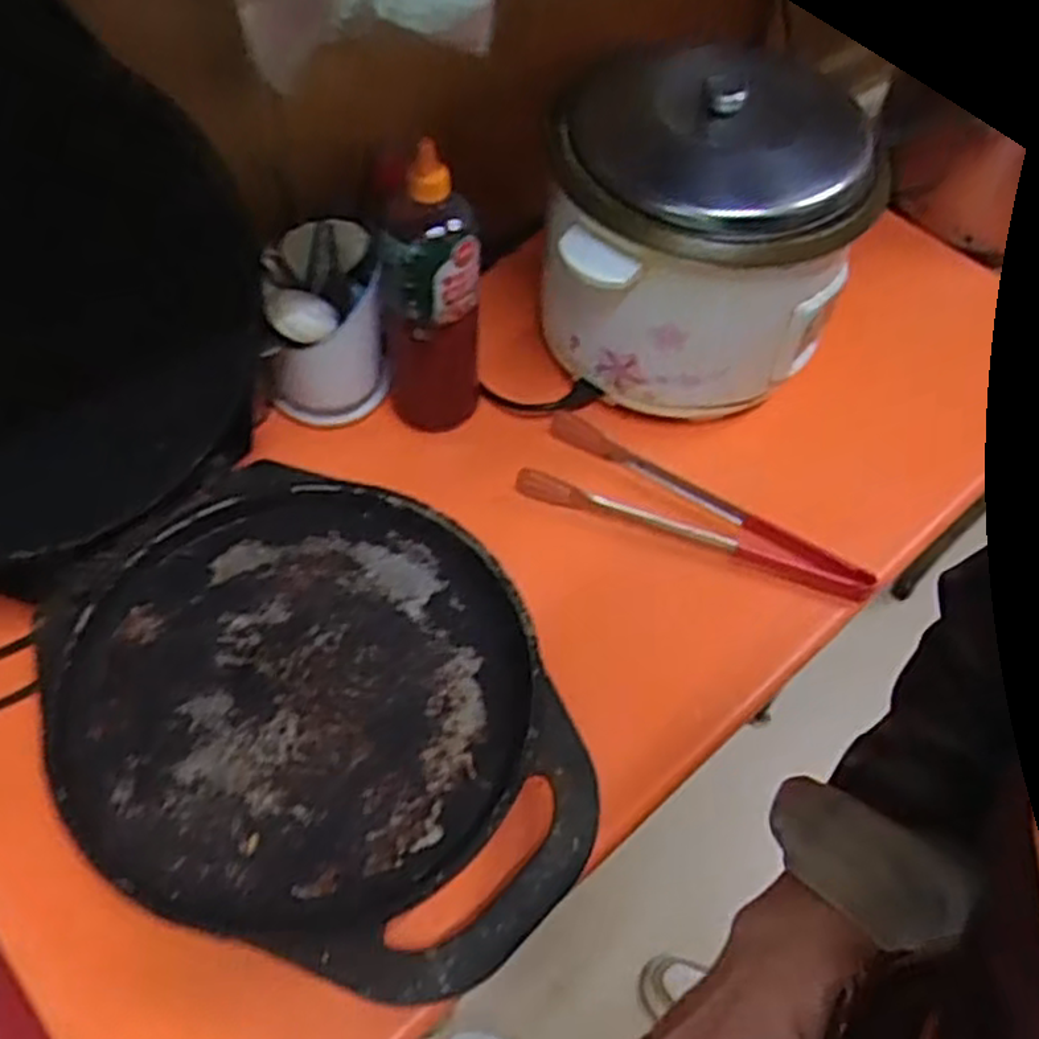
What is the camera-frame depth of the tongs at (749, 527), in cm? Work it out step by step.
Edges: (552, 435), (871, 595)
Physical size across the view ≈ 33.6 cm
Apparent size = √((871 - 552)² + (595 - 435)²) = 357 px
Focal length ≈ 930 px
Distance = focal length · physical size / apparent size = 930 · 33.6 / 357 = 87.5 cm
